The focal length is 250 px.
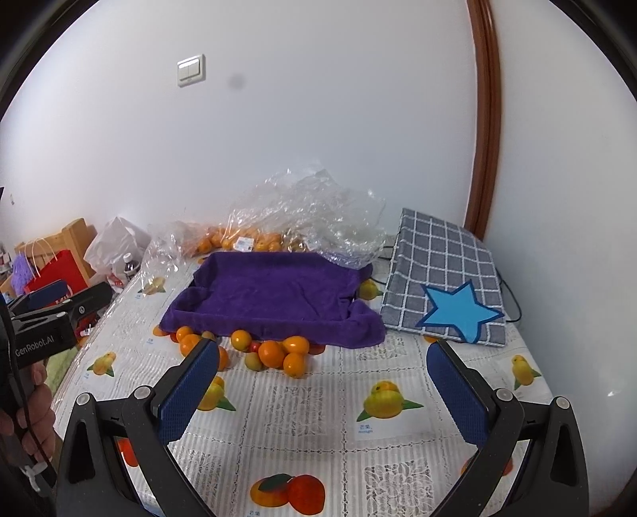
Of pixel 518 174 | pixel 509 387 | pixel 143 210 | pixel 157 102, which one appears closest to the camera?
pixel 509 387

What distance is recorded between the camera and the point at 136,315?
0.408 metres

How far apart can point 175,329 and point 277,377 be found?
0.217 metres

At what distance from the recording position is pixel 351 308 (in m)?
0.404

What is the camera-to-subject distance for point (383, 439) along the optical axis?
0.773ft

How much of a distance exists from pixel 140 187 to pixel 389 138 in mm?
792

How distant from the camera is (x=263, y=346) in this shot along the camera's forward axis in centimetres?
32.7

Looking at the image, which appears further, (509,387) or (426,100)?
(426,100)

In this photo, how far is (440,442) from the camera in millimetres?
218

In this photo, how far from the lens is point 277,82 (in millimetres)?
477

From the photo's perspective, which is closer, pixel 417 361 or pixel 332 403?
pixel 332 403

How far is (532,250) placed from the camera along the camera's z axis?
405mm

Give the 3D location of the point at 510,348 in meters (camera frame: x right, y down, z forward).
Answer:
(0.327, 0.138, 0.321)

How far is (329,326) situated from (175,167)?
0.645 m

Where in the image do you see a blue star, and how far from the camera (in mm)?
(459, 310), 383 mm

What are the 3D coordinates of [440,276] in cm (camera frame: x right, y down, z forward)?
(23.6, 1.3, 45.6)

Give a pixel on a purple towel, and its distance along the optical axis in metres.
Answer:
[275,290], 0.477 metres

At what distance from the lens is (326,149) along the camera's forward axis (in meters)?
0.579

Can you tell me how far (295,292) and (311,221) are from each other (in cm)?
18.6
